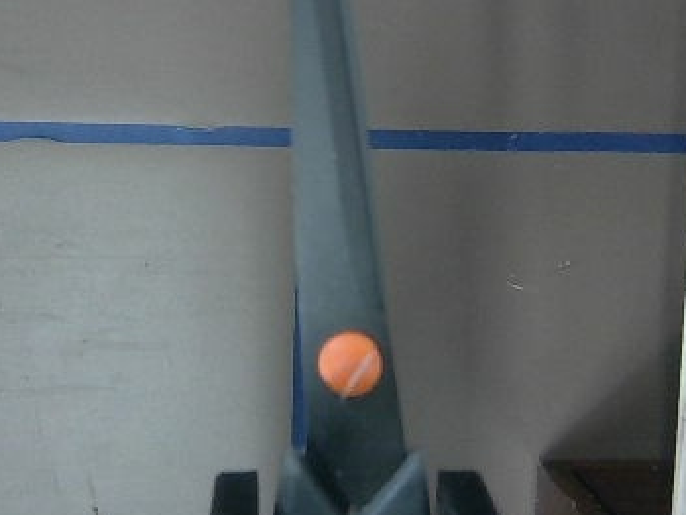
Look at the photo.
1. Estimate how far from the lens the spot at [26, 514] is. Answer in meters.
0.466
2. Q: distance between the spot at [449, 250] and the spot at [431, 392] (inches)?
2.9
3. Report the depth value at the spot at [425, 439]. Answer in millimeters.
476
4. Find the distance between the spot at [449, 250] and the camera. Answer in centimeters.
46.0
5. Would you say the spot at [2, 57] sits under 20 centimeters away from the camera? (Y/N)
N
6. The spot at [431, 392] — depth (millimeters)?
472
